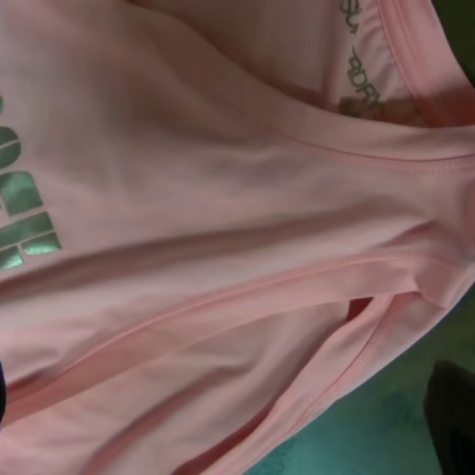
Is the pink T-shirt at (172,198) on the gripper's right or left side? My answer: left.
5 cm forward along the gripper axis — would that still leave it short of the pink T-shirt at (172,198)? yes
